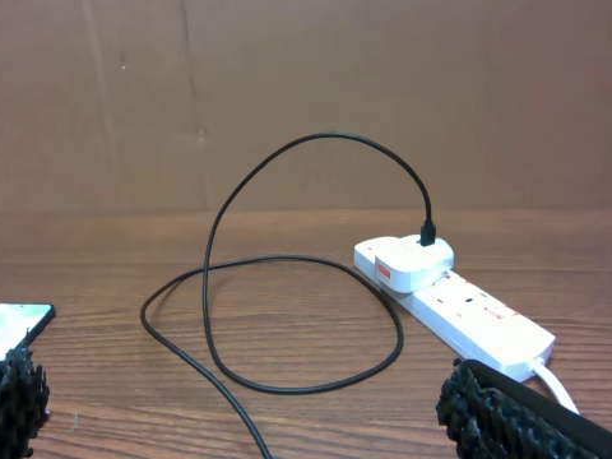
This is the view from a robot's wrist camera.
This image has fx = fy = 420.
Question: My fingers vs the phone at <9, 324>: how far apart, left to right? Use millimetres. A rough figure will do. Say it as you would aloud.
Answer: Left: two hundred forty-seven millimetres.

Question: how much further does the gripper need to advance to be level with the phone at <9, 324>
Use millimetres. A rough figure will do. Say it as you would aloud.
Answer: Two hundred sixty-two millimetres.

